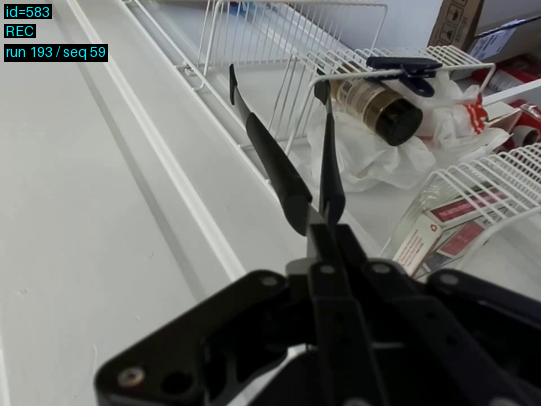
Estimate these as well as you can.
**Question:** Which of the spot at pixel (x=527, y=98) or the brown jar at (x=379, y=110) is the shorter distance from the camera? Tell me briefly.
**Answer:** It's the brown jar at (x=379, y=110).

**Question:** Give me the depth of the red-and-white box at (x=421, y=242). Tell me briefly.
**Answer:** Around 29.1cm.

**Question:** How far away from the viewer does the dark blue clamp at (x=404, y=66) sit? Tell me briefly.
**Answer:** Approximately 41.5cm.

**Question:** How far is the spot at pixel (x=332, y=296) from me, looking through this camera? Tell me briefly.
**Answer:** About 10.8cm.

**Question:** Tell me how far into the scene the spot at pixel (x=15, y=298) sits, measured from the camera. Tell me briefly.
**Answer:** It's roughly 28.8cm from the lens.

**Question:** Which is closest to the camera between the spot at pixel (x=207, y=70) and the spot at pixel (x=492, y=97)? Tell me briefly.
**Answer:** The spot at pixel (x=207, y=70), by the look of it.

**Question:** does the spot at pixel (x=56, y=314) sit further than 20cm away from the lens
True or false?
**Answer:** true

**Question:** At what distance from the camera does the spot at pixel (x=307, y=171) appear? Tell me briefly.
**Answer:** The depth is 45.2cm.

